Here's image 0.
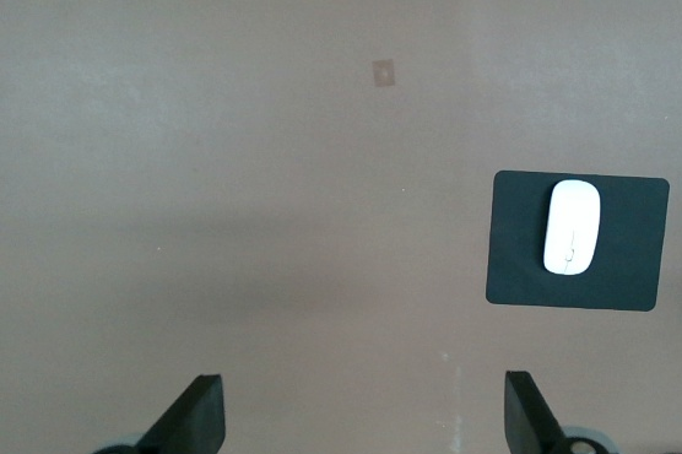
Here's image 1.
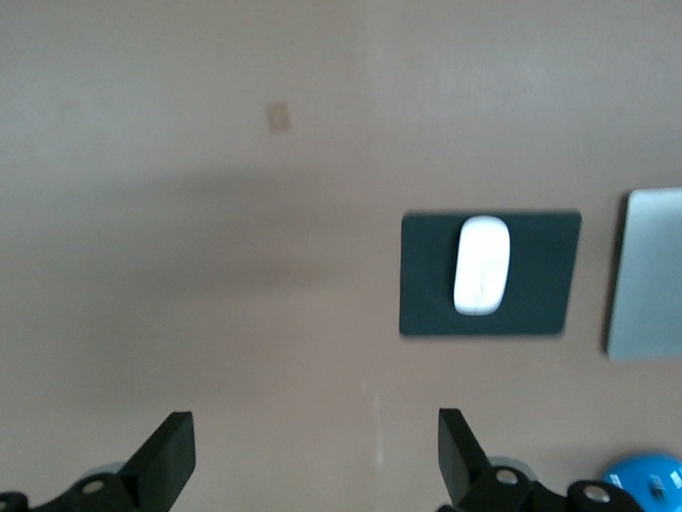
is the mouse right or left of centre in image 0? Right.
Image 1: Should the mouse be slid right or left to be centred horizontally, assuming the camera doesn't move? Left.
